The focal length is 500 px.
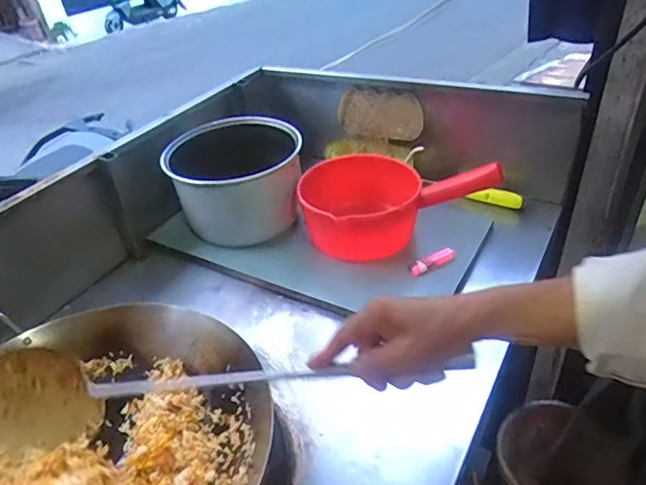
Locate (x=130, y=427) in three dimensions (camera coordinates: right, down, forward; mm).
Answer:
(-223, 215, 576)

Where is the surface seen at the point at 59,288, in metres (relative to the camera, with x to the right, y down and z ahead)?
(-0.421, 0.073, 0.799)

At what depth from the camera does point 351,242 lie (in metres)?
0.73

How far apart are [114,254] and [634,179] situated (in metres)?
0.97

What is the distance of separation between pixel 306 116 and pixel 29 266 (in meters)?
0.55

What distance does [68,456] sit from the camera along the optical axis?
46.8 centimetres

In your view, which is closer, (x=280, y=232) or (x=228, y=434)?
(x=228, y=434)

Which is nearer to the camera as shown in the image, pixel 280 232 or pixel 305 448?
pixel 305 448

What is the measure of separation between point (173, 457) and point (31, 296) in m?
0.40

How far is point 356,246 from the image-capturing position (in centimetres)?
73.8

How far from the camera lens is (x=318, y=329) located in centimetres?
68.8

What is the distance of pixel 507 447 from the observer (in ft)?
3.91

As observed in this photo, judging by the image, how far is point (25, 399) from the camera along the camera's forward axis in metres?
0.49

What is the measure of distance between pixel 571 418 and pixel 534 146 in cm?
66.8

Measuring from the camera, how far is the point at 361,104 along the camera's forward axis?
93.5cm

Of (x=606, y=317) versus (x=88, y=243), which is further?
(x=88, y=243)

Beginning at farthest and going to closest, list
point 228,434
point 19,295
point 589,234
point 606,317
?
1. point 589,234
2. point 19,295
3. point 228,434
4. point 606,317

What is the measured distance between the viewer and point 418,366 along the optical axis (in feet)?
1.28

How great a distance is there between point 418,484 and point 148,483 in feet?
0.92

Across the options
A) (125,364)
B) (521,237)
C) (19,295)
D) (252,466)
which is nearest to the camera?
(252,466)

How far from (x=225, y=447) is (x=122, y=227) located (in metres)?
0.44

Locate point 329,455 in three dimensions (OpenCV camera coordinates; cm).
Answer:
(0.7, 23.4, 54.2)

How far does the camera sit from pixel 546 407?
1144 millimetres
